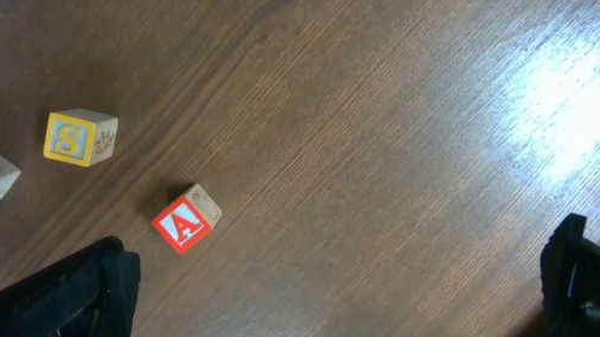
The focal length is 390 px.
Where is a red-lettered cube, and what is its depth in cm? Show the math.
Pixel: (185, 222)
Endpoints: (173, 201), (203, 236)
Span in the image = √((203 - 173)² + (236 - 201)²) = 46 px
True span ≈ 3.1 cm
Distance = focal length · true span / span in the image = 390 · 3.1 / 46 = 26.3 cm
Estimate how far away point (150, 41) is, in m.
0.28
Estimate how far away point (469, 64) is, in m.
0.28
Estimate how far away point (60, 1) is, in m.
0.27
